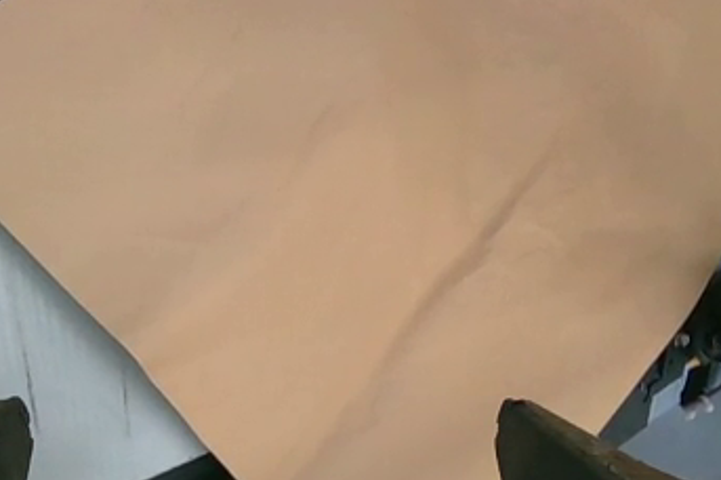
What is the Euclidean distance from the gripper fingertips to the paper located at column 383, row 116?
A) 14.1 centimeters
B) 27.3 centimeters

B)

